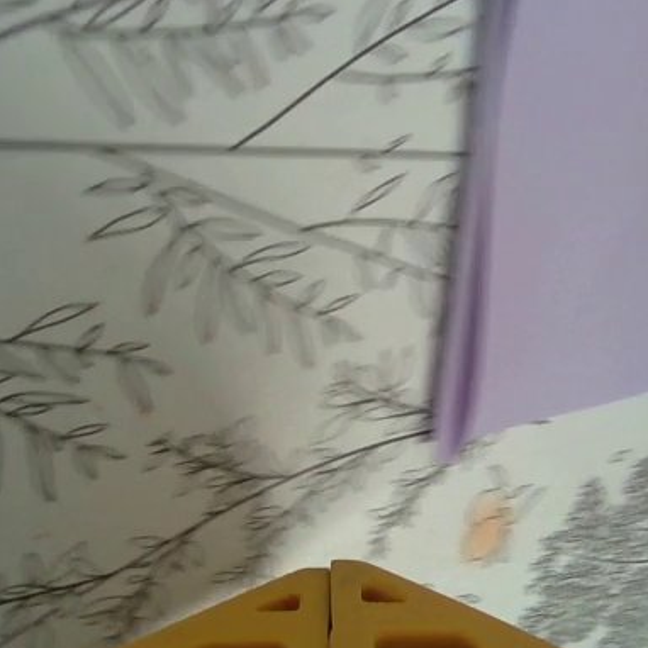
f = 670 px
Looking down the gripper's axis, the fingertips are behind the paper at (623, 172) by 49mm.
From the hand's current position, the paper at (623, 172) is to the right.
